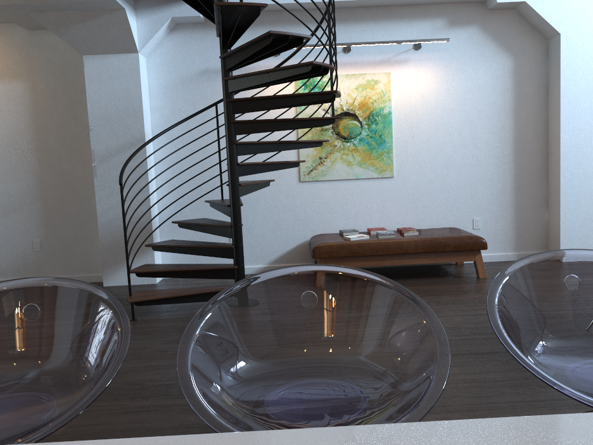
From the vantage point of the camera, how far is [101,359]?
1.22m

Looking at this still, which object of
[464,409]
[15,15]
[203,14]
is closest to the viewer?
[464,409]

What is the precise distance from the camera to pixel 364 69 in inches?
254

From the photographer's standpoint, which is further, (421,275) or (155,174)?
(155,174)

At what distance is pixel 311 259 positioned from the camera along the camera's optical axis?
6.66m

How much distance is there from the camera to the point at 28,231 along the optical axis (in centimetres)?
662

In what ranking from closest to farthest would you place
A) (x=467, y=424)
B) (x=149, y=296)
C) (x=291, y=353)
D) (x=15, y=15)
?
(x=467, y=424) → (x=291, y=353) → (x=149, y=296) → (x=15, y=15)

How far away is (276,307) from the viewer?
4.25 ft

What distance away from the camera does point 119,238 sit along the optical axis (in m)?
6.32

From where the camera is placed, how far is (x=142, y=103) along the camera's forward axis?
618 centimetres

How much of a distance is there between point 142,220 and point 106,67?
1694 mm

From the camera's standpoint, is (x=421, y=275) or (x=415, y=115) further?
(x=415, y=115)

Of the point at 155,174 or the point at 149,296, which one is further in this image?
the point at 155,174

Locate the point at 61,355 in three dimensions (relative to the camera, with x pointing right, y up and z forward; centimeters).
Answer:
(-54, -31, 130)

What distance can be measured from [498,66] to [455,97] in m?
0.60

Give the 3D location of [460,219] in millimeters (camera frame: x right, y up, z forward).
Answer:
(1938, 34, 6613)

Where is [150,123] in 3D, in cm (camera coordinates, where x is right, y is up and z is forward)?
(-167, 113, 647)

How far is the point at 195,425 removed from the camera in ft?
9.10

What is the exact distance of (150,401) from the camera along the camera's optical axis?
3.10 meters

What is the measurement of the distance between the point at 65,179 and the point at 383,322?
20.0ft

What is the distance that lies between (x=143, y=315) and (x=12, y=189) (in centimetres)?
277

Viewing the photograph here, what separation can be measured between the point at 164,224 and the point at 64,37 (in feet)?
7.38

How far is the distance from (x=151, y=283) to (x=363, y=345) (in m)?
5.43
